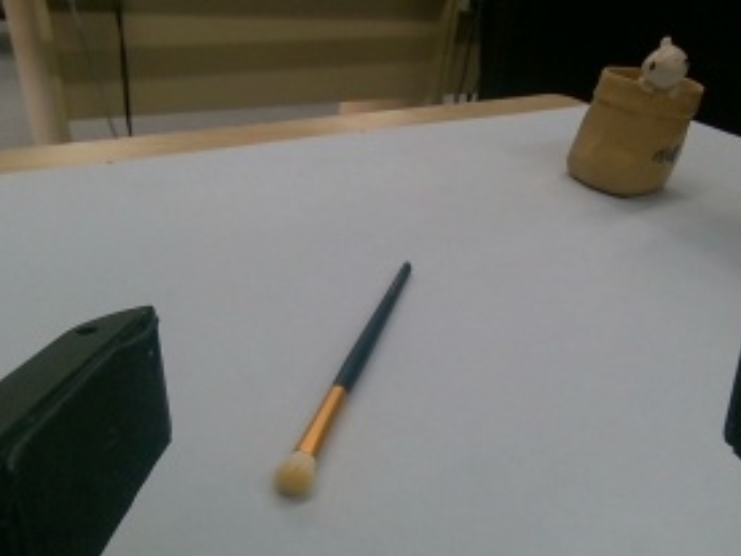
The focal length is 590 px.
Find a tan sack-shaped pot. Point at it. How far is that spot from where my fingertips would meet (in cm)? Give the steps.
Where the fingertips would meet: pixel (435, 361), depth ≈ 11.4 cm
Tan sack-shaped pot: pixel (637, 116), depth ≈ 40.1 cm
Ahead = object depth - fingertip depth = 40.1 - 11.4 = 28.7 cm
Right of the fingertips ≈ 16.4 cm
Down from the fingertips ≈ -15.0 cm
Straight-line distance = √(ahead² + right² + down²) = √(28.7² + 16.4² + (-15.0)²) = 36.3 cm
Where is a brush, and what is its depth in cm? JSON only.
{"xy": [296, 468], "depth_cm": 18.2}
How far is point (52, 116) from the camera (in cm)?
144.3
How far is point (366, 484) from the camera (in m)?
0.191
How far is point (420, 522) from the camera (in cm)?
18.2
